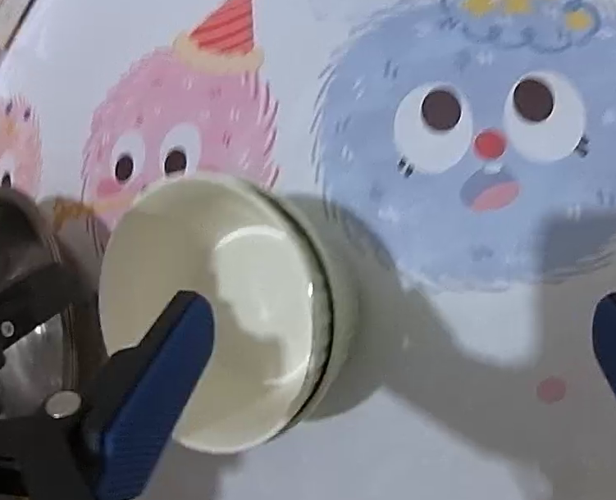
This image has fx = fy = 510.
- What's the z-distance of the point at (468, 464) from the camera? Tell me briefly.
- The camera is 21.6 cm from the point at (468, 464).
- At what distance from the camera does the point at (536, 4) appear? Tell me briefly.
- Roughly 20.8 cm from the viewpoint.
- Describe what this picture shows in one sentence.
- A gripper with blue-padded fingers is over what looks like a stack of cream-colored bowls, beside a shiny metal object on a white surface printed with fuzzy cartoon monsters.
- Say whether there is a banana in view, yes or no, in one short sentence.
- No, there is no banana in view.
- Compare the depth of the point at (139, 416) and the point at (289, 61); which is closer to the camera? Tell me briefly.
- The point at (139, 416) is nearer the lens.
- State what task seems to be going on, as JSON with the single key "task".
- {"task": "grasping or releasing cream-colored bowls with a gripper"}
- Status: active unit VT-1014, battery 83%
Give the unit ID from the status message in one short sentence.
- The unit ID is VT-1014.
